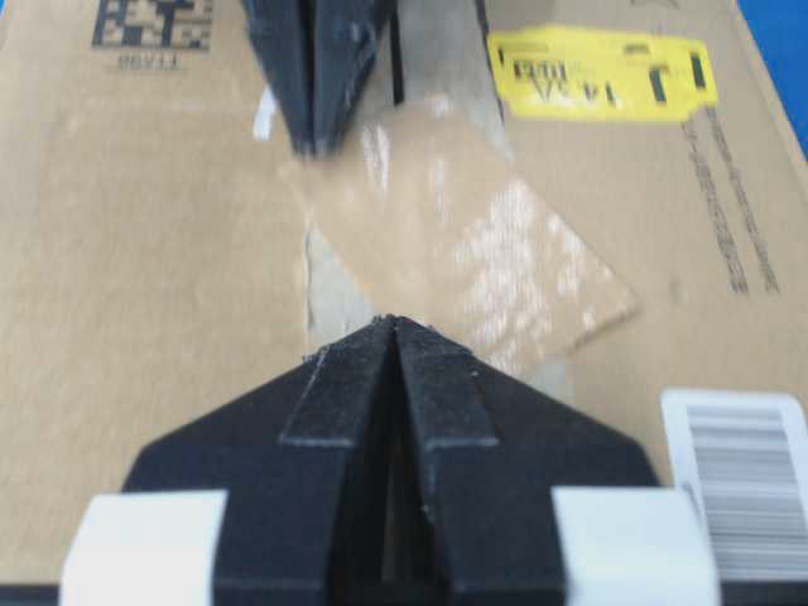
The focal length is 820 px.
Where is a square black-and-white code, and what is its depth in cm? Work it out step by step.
Position in the image: (142, 24)
Opposite edges: (96, 25), (211, 25)
Span in pixels = 211 - 96 = 115 px
Physical span ~ 3.0 cm
Depth = focal length * physical span / span in pixels = 820 * 3.0 / 115 = 21.4 cm
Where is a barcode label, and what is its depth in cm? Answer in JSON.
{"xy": [739, 445], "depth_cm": 16.9}
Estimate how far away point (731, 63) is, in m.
0.22
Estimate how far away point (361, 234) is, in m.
0.19
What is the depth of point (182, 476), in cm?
7.4
